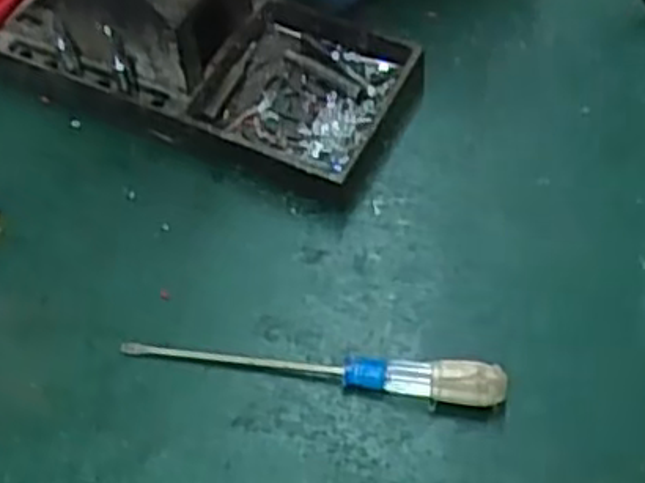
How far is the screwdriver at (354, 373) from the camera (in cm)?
31.0
